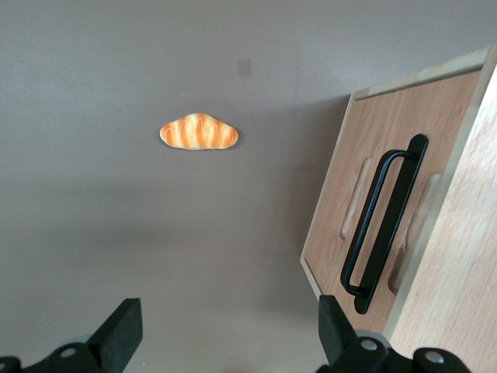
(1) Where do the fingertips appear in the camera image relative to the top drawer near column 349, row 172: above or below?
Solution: below
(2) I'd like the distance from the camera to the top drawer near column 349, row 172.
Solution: approx. 0.472 metres
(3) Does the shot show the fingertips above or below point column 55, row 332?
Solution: above
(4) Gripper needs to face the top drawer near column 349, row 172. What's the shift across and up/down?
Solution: 0.169 metres to the right and 0.030 metres up
